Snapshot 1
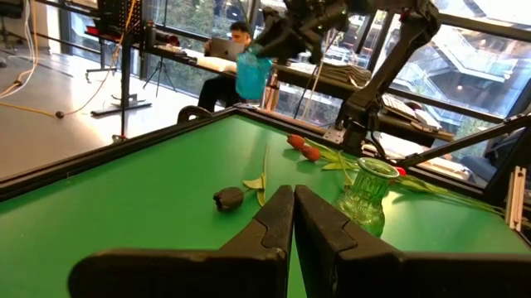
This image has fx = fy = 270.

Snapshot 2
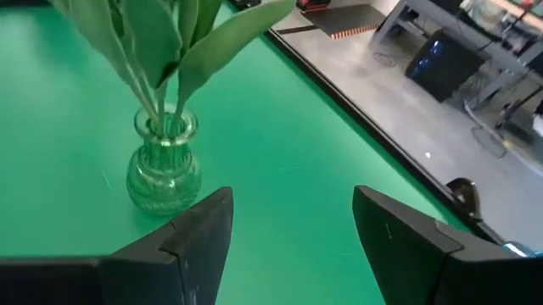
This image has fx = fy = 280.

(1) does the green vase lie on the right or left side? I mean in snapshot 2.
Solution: Left
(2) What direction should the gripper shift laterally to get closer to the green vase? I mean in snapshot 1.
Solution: Right
